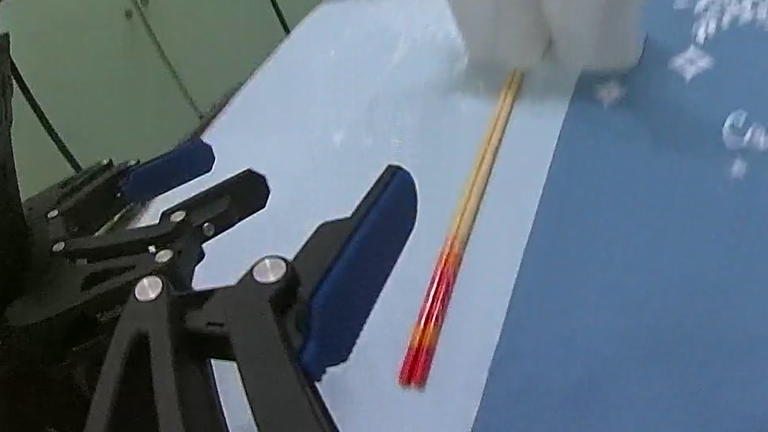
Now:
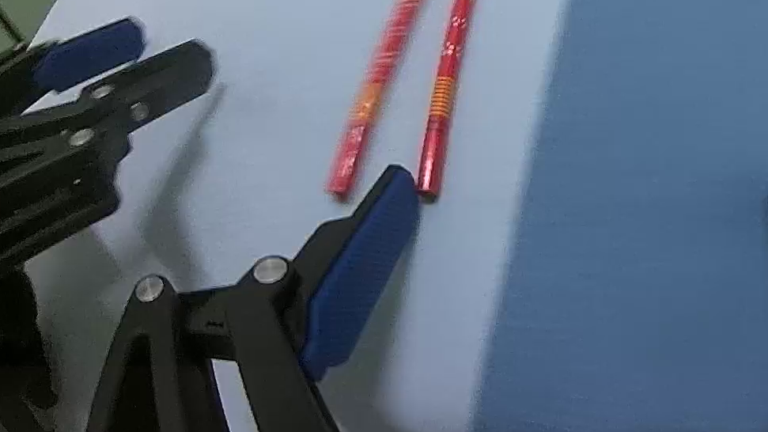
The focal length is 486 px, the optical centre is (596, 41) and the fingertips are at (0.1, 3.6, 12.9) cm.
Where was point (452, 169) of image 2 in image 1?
[435, 372]
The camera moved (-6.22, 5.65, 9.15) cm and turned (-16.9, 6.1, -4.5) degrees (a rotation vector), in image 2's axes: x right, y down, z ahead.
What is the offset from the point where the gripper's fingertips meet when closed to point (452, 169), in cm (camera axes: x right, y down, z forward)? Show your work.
Match in image 1: (435, 372)
Lens distortion: too large to triangulate
Depth by eye ≈ 12.0 cm
Right of the camera ≈ -3.8 cm
Down from the camera ≈ 3.3 cm
Offset = (right, down, depth) - fingertips = (-3.8, 3.3, 12.0) - (0.1, 3.6, 12.9) = (-3.9, -0.3, -0.9) cm
Between the fingers? maybe
